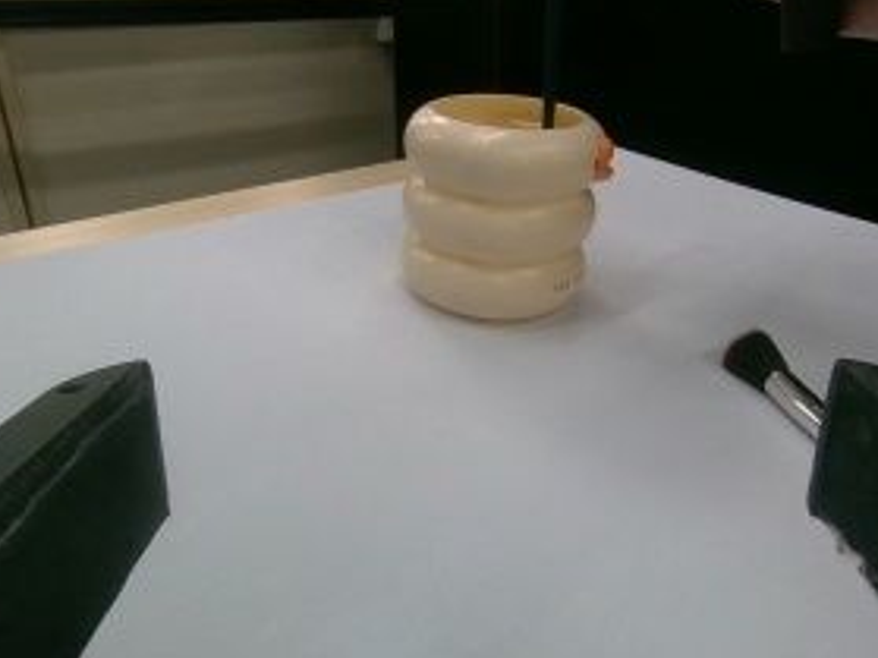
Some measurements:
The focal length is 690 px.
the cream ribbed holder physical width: 9.5 cm
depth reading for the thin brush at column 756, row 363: 31.6 cm
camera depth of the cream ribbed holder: 32.1 cm
